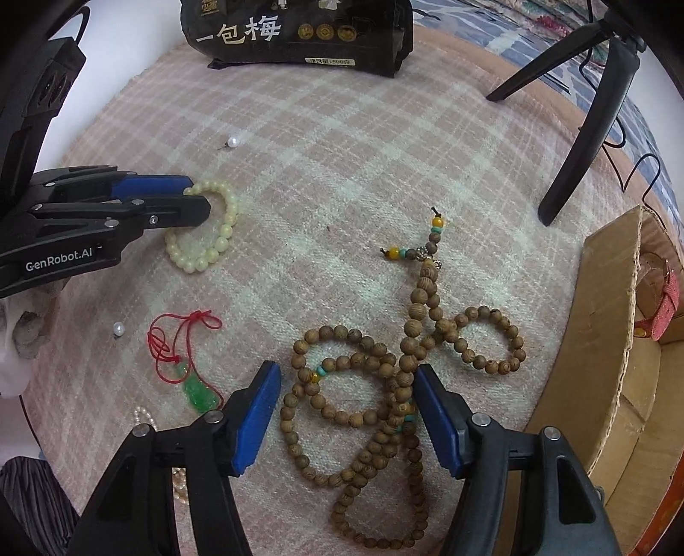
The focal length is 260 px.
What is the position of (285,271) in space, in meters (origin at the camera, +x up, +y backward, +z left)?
(0.012, -0.126, 0.029)

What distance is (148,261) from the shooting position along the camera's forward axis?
131mm

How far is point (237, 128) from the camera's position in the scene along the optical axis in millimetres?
152

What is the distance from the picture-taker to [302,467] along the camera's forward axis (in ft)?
0.334

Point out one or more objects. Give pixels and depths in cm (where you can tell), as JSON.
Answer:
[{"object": "green pendant", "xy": [192, 376], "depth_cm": 11.4}, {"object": "pearl strand", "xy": [145, 417]}, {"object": "long brown wooden bead necklace", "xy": [384, 376]}, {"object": "black tripod", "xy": [597, 104]}, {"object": "bracelet", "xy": [216, 245]}, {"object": "red watch strap", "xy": [664, 303]}]

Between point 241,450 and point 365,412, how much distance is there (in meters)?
0.058

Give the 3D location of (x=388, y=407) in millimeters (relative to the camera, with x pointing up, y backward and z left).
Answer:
(-48, -107, -19)

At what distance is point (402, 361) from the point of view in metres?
0.104

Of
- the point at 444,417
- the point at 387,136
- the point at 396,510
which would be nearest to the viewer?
the point at 444,417

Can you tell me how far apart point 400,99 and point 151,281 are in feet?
0.703

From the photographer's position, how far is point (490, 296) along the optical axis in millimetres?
120

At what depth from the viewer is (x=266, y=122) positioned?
0.151 m

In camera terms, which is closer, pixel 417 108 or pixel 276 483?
pixel 276 483

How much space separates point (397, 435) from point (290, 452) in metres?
0.049

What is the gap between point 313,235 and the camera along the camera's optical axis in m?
0.130

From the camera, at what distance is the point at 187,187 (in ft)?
0.458

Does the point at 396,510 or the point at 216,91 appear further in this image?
the point at 216,91

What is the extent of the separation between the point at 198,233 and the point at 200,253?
14 millimetres
